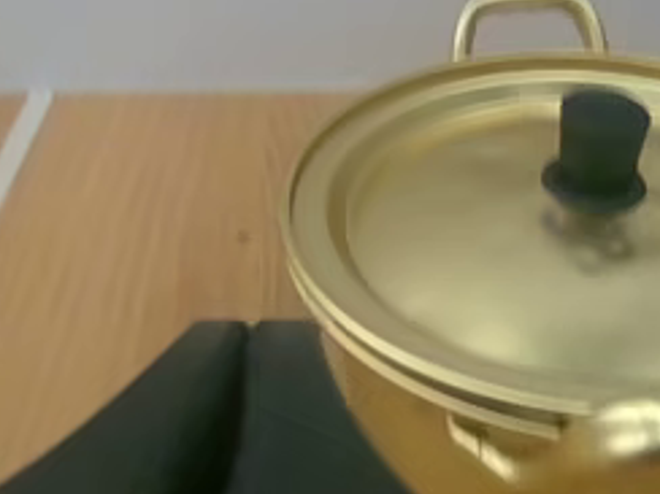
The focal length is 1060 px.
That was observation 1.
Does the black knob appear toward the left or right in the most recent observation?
right
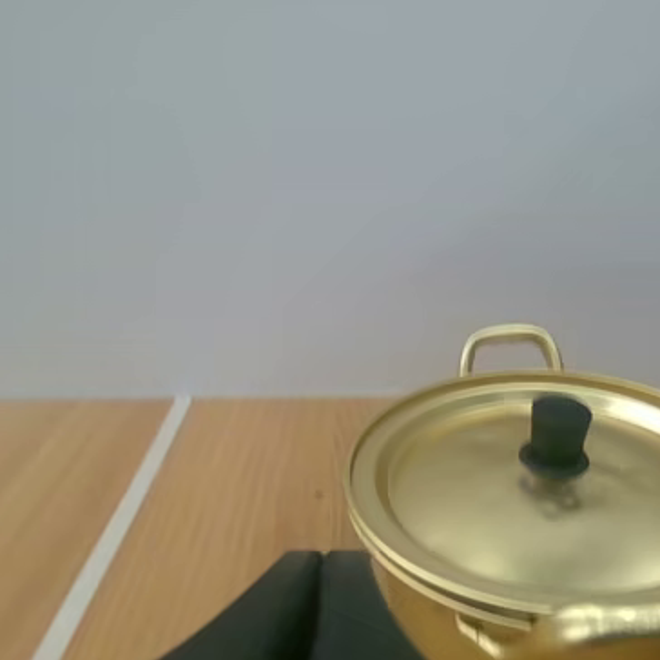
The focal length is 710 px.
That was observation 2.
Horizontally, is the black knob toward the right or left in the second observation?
right
